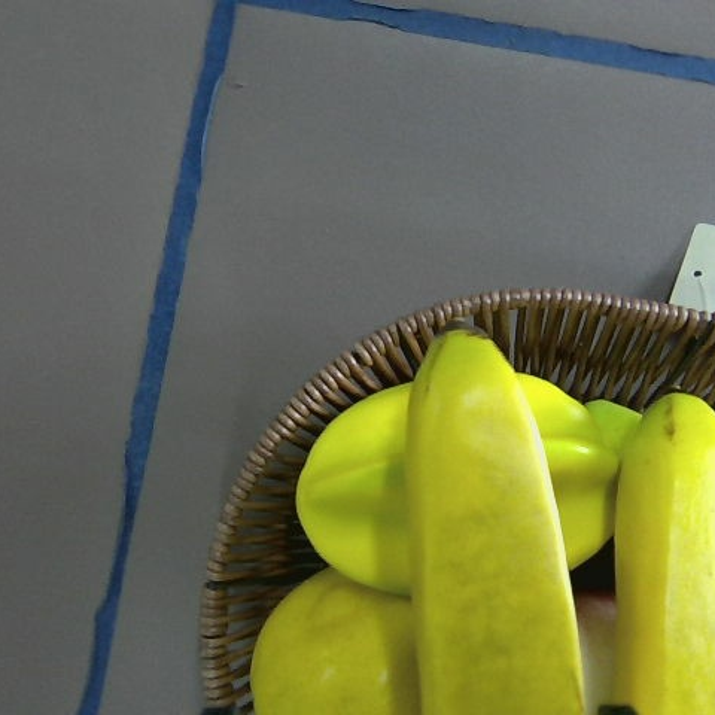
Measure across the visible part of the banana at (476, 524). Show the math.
Physical span ≈ 3.5 cm
Edges: (411, 529), (557, 518)
Span in pixels = √((557 - 411)² + (529 - 518)²) = 146 px
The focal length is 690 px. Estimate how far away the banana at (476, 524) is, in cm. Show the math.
Distance = focal length × physical span / span in pixels = 690 × 3.5 / 146 = 16.5 cm
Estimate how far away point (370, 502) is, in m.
0.21
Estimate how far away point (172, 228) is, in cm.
27.6
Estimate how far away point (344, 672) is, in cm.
19.2
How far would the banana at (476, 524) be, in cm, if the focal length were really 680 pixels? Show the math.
Distance = focal length × physical span / span in pixels = 680 × 3.5 / 146 = 16.3 cm
